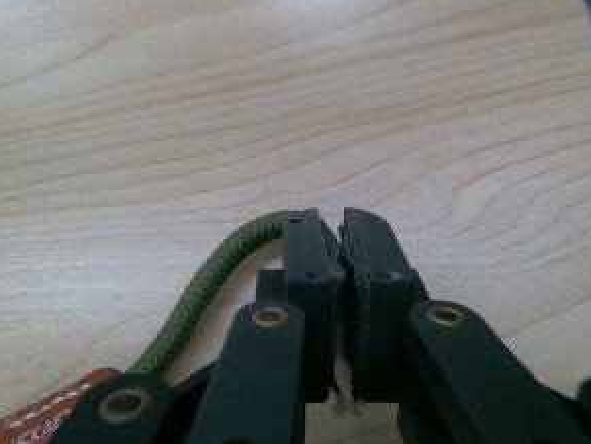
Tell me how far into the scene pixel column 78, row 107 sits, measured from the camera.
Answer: 142 mm from the camera.
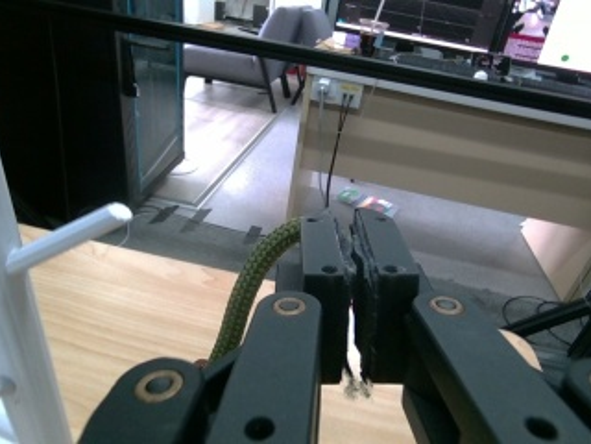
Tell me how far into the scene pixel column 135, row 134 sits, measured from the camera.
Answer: 1475 mm from the camera.
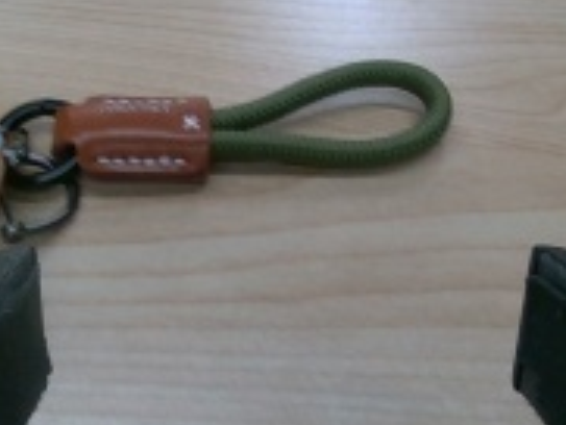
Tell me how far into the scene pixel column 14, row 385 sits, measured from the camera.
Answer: 80 mm from the camera.
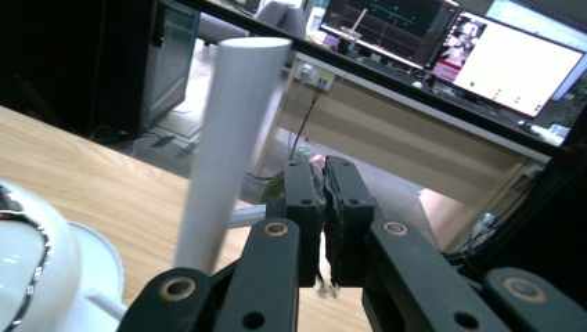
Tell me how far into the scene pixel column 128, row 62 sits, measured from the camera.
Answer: 1256 mm from the camera.
